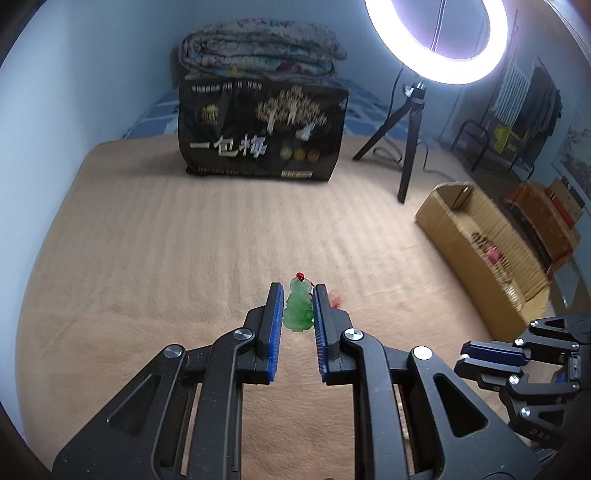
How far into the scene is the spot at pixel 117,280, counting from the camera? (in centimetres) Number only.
18.5
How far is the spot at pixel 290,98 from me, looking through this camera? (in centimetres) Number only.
26.1
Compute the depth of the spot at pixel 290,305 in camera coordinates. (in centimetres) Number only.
12.1
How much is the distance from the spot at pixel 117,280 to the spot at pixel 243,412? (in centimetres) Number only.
18.4
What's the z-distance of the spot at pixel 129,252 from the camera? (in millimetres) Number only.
211
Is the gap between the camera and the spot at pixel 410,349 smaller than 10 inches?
yes
